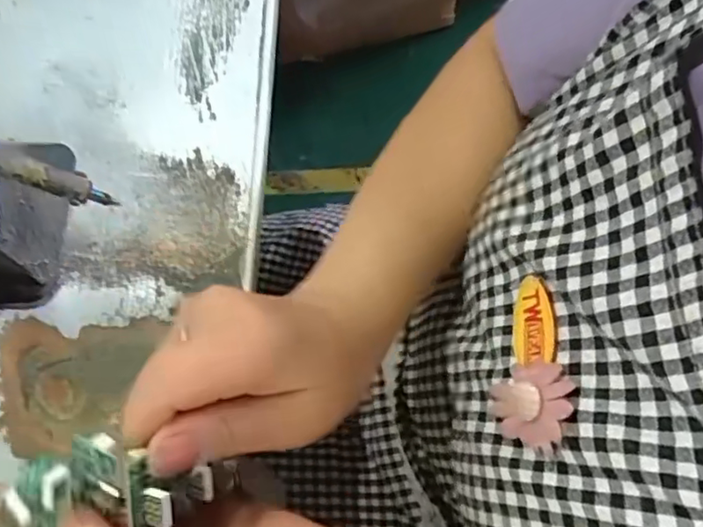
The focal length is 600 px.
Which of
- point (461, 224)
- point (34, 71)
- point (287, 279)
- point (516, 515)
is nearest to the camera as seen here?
point (516, 515)

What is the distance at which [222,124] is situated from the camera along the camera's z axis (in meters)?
0.384

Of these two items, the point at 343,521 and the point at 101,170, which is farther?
the point at 343,521

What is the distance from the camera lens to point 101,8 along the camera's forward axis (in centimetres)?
41.9

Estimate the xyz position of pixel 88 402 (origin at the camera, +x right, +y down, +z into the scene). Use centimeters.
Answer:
(-14.9, 7.8, 31.8)

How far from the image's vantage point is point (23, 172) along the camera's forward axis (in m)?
0.252

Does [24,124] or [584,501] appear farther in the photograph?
[24,124]

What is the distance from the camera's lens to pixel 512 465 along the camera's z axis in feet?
0.786

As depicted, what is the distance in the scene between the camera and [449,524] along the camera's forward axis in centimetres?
39.4

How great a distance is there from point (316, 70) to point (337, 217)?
634mm

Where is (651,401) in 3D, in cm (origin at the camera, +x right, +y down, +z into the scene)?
(9.8, 4.7, 20.9)

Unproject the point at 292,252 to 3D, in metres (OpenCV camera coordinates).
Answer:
(-0.062, -0.009, 0.610)

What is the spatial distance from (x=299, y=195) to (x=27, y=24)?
2.362 feet

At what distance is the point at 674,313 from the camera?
19.7 cm

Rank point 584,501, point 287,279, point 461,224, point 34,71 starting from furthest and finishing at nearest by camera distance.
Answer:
point 287,279, point 34,71, point 461,224, point 584,501

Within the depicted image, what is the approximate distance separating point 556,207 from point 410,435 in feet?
0.724

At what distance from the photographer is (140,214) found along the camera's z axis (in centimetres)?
36.0

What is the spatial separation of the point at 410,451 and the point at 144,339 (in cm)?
19.6

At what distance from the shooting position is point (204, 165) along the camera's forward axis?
1.222ft

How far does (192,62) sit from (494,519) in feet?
1.076

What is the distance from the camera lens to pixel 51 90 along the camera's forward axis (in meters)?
0.395

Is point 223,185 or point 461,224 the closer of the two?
point 461,224

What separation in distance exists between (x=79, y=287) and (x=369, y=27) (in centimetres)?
94.4
